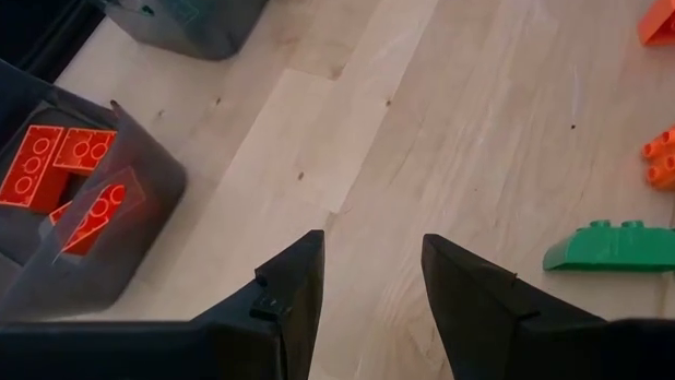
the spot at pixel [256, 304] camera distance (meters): 0.065
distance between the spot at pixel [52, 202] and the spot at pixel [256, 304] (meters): 0.281
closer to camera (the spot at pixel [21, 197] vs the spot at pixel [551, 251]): spot at pixel [551, 251]
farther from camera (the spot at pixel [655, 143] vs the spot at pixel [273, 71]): spot at pixel [273, 71]
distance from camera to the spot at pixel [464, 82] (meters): 0.257
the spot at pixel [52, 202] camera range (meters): 0.264
